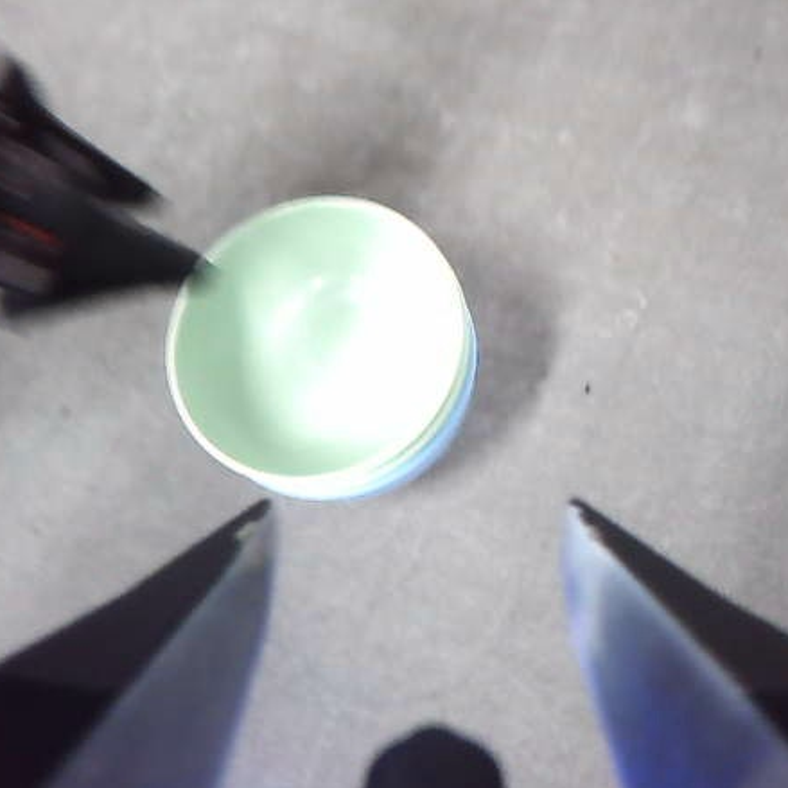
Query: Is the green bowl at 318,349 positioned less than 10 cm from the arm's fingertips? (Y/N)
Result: N
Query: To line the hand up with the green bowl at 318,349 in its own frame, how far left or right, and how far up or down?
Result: left 5.4 cm, down 7.5 cm
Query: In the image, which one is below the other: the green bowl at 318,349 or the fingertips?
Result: the fingertips
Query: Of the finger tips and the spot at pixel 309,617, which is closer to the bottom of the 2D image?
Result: the spot at pixel 309,617
